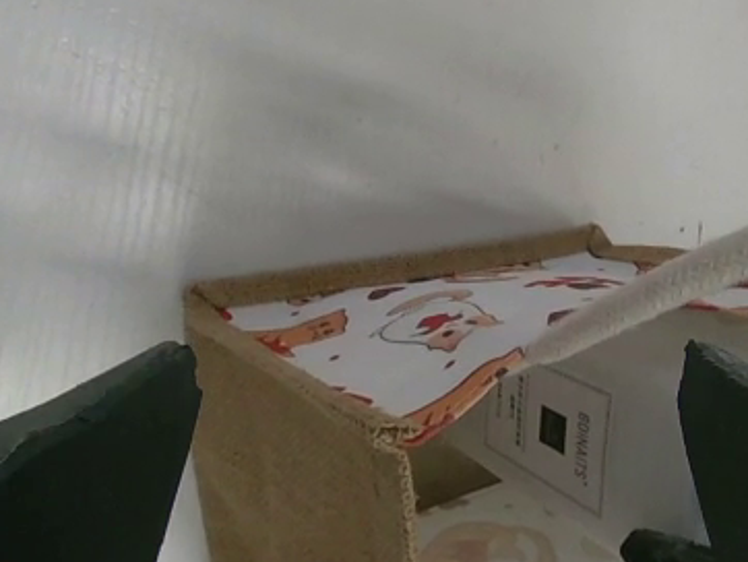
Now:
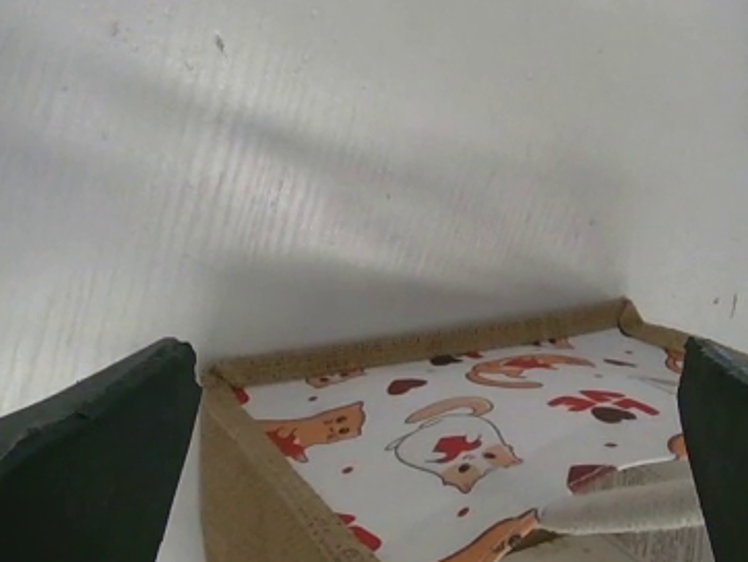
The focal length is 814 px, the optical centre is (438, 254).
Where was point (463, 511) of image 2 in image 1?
[450, 364]
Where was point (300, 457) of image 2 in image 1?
[287, 354]
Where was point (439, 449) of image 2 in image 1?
[422, 325]
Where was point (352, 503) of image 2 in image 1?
[341, 379]
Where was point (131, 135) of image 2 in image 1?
[103, 53]
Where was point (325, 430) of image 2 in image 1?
[309, 334]
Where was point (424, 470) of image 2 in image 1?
[409, 342]
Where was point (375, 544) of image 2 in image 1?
[366, 401]
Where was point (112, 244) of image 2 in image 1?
[90, 162]
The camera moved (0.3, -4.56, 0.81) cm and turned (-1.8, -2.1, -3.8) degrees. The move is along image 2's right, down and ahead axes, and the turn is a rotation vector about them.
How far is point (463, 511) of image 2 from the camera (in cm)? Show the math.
Match in image 1: (450, 364)
Lens distortion: small
Without the rotation = (450, 364) rotated by (1.8, 2.1, 3.8) degrees = (473, 340)
Parallax in y = 340 - 511 = -171 px
Pixels from centre = 340 - 254 = 86 px
Depth = (focal length * move down - pixels from centre * move ahead) / parallax = (814 * (-4.56) - 86 * 0.81) / (-171) = (-3711.84 - 69.66) / (-171) = -3781.5 / (-171) = 22.1 cm
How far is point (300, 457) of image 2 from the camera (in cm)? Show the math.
Match in image 1: (287, 354)
Lens distortion: small
Without the rotation = (287, 354) rotated by (1.8, 2.1, 3.8) degrees = (313, 318)
Parallax in y = 318 - 457 = -139 px
Pixels from centre = 318 - 254 = 64 px
Depth = (focal length * move down - pixels from centre * move ahead) / parallax = (814 * (-4.56) - 64 * 0.81) / (-139) = (-3711.84 - 51.84) / (-139) = -3763.68 / (-139) = 27.1 cm
